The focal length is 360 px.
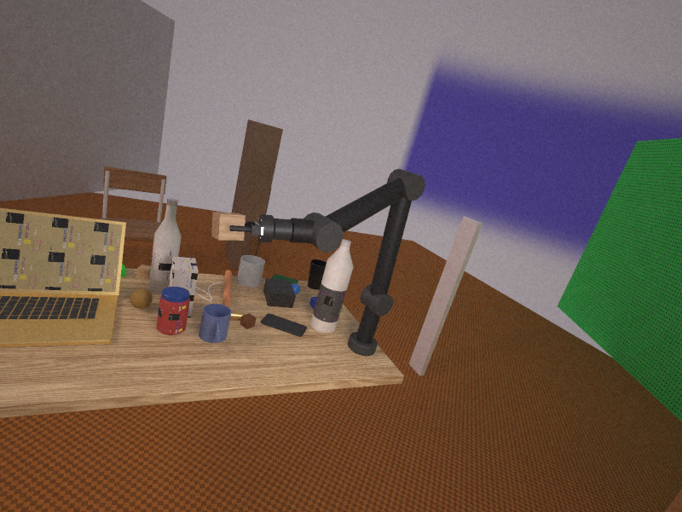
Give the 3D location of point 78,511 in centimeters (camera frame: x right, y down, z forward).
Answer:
(-93.5, 90.7, 128.1)

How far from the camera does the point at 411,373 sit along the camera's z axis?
2695 mm

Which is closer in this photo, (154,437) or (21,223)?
(21,223)

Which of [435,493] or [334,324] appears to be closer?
[334,324]

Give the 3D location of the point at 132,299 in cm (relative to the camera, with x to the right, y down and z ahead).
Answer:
(-58.9, 12.4, 101.9)

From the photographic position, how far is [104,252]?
3.428 feet

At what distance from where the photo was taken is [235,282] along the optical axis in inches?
54.37

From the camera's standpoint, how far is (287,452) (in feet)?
5.728

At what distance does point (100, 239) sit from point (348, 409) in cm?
164.1

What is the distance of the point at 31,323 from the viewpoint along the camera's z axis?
2.791ft

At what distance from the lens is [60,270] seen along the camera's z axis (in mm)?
993

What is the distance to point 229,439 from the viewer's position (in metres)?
1.733

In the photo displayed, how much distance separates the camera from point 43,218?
977 mm

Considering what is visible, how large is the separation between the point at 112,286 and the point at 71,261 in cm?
12.3

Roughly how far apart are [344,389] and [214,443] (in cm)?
87.8

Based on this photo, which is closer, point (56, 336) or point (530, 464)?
point (56, 336)

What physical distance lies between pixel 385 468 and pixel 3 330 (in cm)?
166.5
